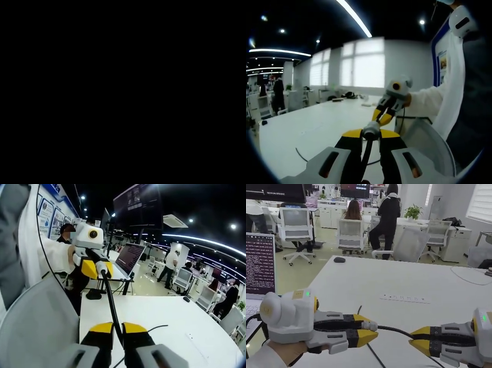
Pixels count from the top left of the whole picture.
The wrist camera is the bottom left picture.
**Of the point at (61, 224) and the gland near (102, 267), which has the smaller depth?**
The gland near (102, 267)

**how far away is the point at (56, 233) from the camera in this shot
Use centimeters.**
Approximately 200.6cm

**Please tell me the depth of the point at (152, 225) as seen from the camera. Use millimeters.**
Approximately 465mm

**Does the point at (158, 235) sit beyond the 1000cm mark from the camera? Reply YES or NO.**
NO

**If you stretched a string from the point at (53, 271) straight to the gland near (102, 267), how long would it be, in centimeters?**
Approximately 24.0cm

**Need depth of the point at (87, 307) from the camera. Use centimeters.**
Approximately 48.1cm

